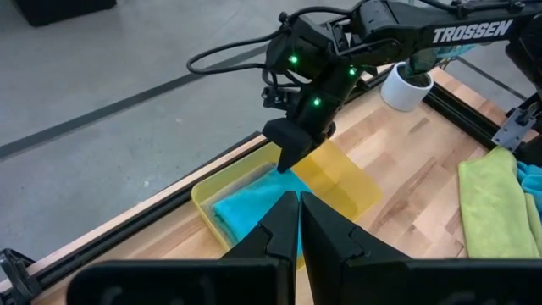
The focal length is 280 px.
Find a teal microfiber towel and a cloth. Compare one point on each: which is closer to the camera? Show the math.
Teal microfiber towel: at (241, 208), depth ≈ 42.6 cm
Cloth: at (501, 228), depth ≈ 50.7 cm
Comparison: 42.6 < 50.7
Closer: teal microfiber towel
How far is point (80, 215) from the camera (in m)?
1.205
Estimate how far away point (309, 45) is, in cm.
34.7
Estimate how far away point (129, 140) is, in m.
1.481
